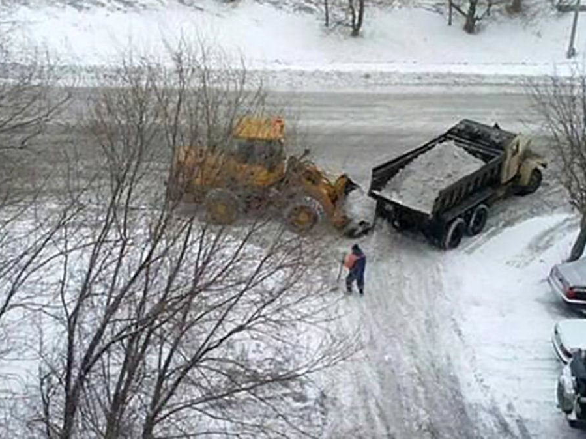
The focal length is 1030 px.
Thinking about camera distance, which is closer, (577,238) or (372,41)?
(577,238)

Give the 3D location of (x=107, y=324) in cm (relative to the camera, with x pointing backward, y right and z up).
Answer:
(-1349, -242, -136)

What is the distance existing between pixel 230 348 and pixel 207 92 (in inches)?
186

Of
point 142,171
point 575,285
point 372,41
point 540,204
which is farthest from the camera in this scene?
point 372,41

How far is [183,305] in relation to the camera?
44.1 feet

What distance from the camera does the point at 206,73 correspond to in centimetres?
1874

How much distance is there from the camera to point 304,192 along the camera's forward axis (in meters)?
21.9

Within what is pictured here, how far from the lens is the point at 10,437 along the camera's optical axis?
52.9 ft

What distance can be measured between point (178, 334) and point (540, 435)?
287 inches

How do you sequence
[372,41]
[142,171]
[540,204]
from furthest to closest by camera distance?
[372,41]
[540,204]
[142,171]

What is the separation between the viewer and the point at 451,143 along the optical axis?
2364 centimetres

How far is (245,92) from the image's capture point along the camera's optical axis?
83.5 feet

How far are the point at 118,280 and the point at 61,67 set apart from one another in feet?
50.9

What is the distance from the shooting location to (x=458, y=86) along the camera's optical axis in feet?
98.5

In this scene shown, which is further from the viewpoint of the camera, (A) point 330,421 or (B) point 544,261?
(B) point 544,261

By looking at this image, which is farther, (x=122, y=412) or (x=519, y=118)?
(x=519, y=118)

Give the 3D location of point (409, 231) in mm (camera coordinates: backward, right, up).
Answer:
(-22907, 2587, -269)

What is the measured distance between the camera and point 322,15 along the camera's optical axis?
32.9m

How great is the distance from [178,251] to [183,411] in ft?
10.1

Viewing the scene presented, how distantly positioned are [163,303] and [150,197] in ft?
16.7

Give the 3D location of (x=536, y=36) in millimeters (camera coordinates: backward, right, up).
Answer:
(-32740, 7772, 5846)

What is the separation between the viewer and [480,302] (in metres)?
20.9

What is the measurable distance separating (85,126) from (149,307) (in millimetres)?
9402
